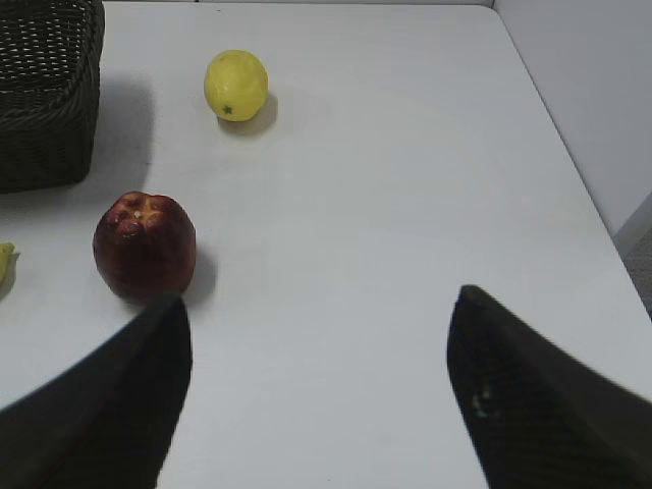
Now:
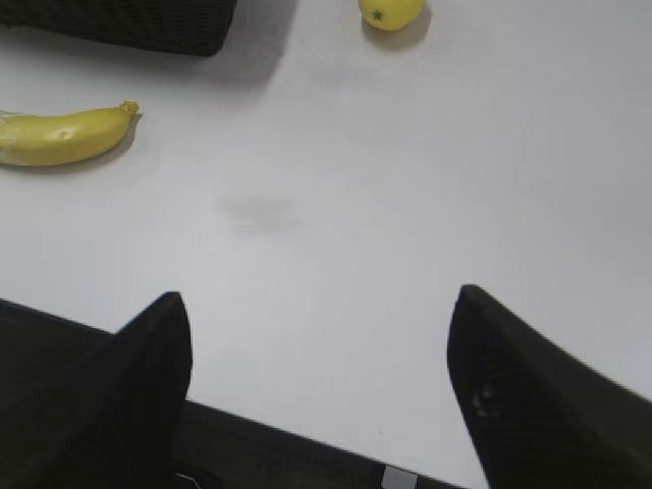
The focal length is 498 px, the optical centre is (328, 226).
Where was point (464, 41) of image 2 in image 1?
[310, 114]
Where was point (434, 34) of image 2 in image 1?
[284, 115]
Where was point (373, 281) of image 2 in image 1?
[288, 341]
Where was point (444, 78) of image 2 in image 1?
[303, 148]
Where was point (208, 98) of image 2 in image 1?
[85, 220]
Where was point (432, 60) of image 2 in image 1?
[288, 136]
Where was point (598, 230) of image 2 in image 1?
[467, 238]
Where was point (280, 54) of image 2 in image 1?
[148, 164]
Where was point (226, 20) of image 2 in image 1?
[87, 146]
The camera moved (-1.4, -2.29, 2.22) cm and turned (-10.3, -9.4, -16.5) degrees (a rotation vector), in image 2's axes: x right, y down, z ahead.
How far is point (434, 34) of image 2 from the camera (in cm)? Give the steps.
Match in image 1: (284, 115)
Lens distortion: small
Corrected for the turn = (284, 115) rotated by (10.3, 9.4, 16.5) degrees = (414, 20)
Parallax in x = 414 - 434 = -20 px
Pixels from centre = 414 - 328 = 86 px
Depth = (focal length * move right - pixels from centre * move ahead) / parallax = (498 * (-1.4) - 86 * 2.22) / (-20) = (-697.2 - 190.92) / (-20) = -888.12 / (-20) = 44.4 cm
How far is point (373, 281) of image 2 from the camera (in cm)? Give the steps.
Match in image 1: (288, 341)
Lens distortion: small
Corrected for the turn = (288, 341) rotated by (10.3, 9.4, 16.5) degrees = (351, 246)
Parallax in y = 246 - 281 = -35 px
Pixels from centre = 246 - 226 = 20 px
Depth = (focal length * move down - pixels from centre * move ahead) / parallax = (498 * (-2.29) - 20 * 2.22) / (-35) = (-1140.42 - 44.4) / (-35) = -1184.82 / (-35) = 33.9 cm
